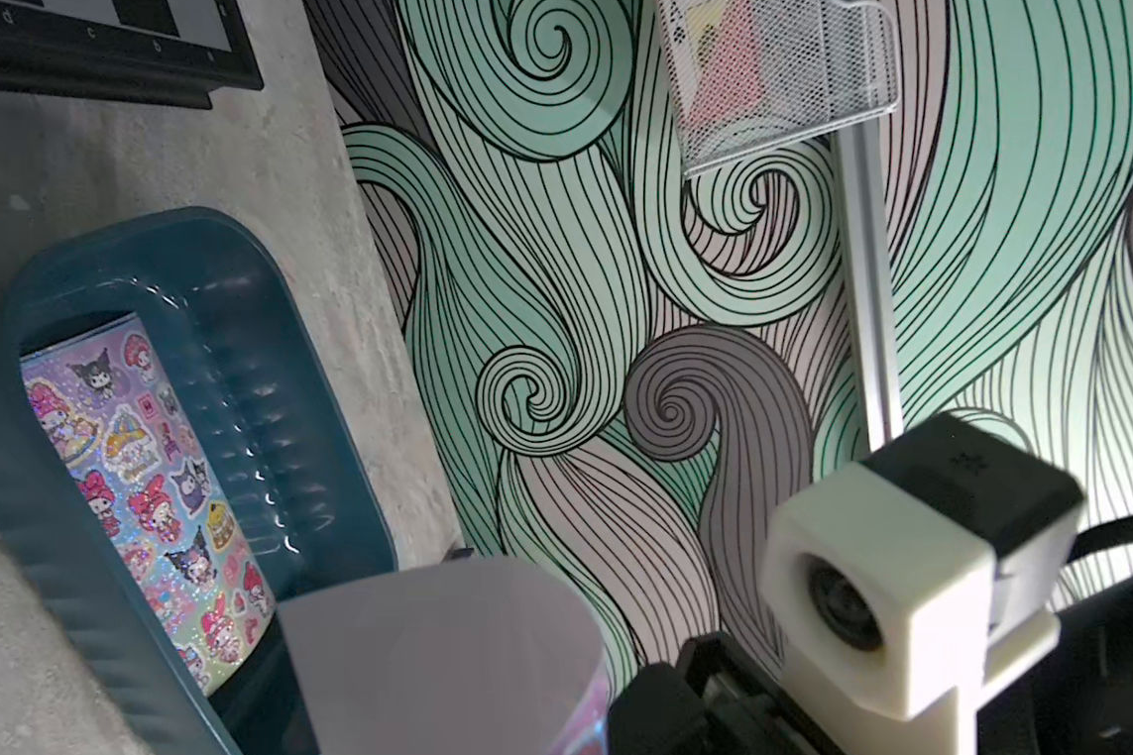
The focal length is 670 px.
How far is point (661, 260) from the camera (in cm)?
62.0
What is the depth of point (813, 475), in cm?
65.8
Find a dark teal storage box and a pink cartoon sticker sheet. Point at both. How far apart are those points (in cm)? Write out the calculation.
Dark teal storage box: pixel (179, 269), depth ≈ 34.2 cm
Pink cartoon sticker sheet: pixel (99, 393), depth ≈ 30.5 cm
Offset in the image plane ≈ 6.4 cm
Depth offset = 34.2 − 30.5 = 3.7 cm
Total distance = √(offset in the image plane² + depth offset²) = √(6.4² + 3.7²) = 7.4 cm
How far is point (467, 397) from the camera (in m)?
0.703
